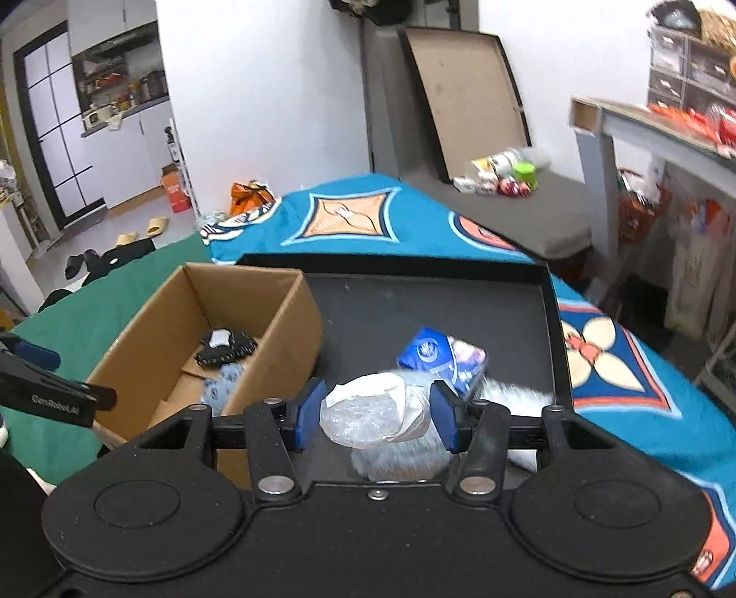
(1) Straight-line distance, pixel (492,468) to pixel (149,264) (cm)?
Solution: 63.0
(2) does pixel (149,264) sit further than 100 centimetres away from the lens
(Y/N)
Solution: N
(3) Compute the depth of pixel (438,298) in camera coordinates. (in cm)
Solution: 36.4
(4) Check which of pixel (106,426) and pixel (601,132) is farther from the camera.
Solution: pixel (601,132)
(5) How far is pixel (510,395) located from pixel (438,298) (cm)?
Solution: 14.7
